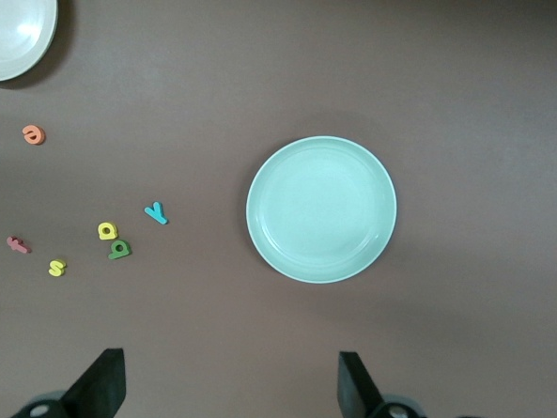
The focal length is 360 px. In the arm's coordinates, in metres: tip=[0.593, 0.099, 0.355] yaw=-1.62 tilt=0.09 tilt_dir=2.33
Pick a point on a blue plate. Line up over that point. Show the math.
Blue plate: at (322, 202)
Going straight down, the gripper lands at: (264, 224)
Gap right in the image ≈ 0.080 m
Gap up in the image ≈ 0.029 m
Image right, in the arm's axes = (cos(yaw), sin(yaw)) = (cos(-1.62), sin(-1.62)) = (-0.049, -0.999)
Image up, in the arm's axes = (-sin(yaw), cos(yaw)) = (0.999, -0.049)
Move = gap right · image right + gap up · image up = 0.080 · (-0.049, -0.999) + 0.029 · (0.999, -0.049) = (0.025, -0.081) m
New position = tip + move = (0.593, 0.099) + (0.025, -0.081) = (0.618, 0.018) m
Distance to move = √(0.025² + (-0.081)²) = 0.085 m
Lined up to begin with (within 0.02 m)? 0.085 ≥ 0.02, so no
